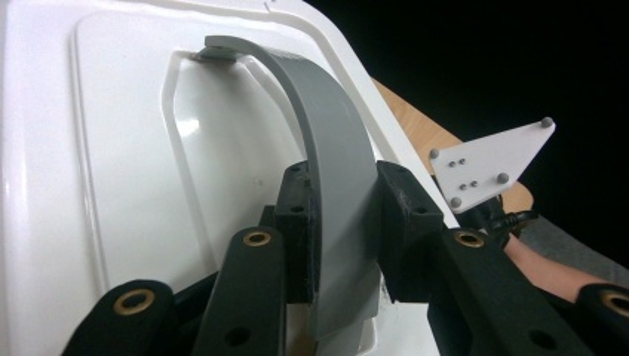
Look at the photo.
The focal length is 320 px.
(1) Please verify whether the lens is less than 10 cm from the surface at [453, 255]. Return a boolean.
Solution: True
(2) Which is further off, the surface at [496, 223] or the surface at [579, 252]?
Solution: The surface at [579, 252].
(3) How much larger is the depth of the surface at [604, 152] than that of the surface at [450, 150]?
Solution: 65.3 cm.
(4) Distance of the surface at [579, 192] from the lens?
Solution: 101.9 cm.
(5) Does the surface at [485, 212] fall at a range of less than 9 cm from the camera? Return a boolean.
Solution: False
